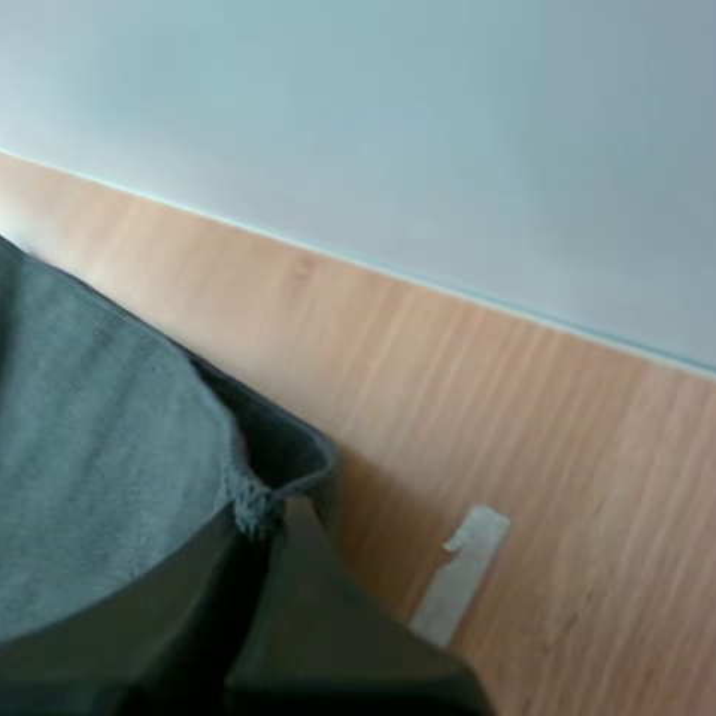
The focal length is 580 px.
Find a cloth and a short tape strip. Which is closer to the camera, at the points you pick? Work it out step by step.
Cloth: pixel (35, 433), depth ~ 27.1 cm
Short tape strip: pixel (458, 586), depth ~ 17.4 cm
Comparison: 17.4 < 27.1
Closer to the camera: short tape strip
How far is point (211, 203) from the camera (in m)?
0.286
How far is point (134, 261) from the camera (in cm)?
31.8
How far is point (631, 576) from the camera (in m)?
0.155
